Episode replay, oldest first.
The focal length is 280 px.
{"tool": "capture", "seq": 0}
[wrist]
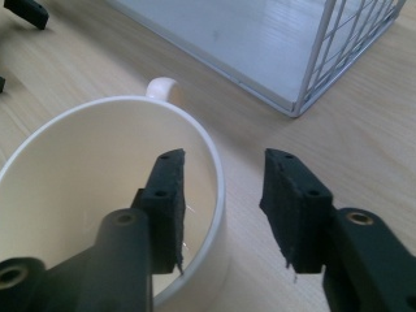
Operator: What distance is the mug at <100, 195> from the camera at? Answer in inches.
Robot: 5.9 inches.
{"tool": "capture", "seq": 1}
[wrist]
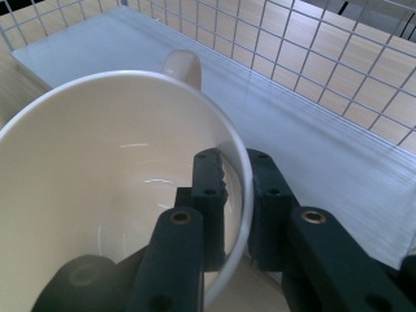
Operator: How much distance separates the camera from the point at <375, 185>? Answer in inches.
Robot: Its depth is about 8.5 inches.
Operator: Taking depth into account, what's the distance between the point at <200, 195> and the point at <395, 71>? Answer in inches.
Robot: Best guess: 13.9 inches.
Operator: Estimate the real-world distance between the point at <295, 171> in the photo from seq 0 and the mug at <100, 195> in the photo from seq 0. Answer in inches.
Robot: Roughly 4.2 inches in a straight line.
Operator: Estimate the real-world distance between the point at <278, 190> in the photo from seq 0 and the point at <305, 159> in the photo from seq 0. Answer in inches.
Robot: Close to 4.6 inches.
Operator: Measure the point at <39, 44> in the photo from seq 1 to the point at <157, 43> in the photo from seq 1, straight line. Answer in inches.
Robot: Just about 5.2 inches.
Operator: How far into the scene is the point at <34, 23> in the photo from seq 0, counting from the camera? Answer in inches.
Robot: About 11.6 inches.
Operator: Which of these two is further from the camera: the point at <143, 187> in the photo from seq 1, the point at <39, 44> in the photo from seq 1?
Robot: The point at <39, 44> in the photo from seq 1 lies farther out.
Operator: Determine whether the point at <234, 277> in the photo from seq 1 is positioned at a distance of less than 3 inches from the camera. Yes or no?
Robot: No.
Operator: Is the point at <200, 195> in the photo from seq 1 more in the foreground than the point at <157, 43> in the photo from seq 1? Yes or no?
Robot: Yes.
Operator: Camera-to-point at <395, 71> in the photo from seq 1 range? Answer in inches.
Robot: 12.9 inches or so.
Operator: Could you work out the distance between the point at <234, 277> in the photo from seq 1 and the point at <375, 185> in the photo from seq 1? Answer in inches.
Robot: I'd say 5.0 inches.
